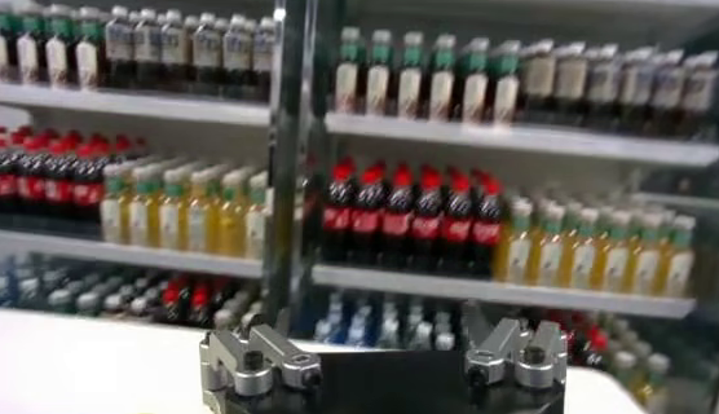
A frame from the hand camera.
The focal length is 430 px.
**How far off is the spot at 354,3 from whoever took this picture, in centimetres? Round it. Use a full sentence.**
The range from the camera to the spot at 354,3 is 114 centimetres.

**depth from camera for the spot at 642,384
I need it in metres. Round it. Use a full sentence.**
From the viewpoint of this photo, the spot at 642,384 is 0.98 metres away.

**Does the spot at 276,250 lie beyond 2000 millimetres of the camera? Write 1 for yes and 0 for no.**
0

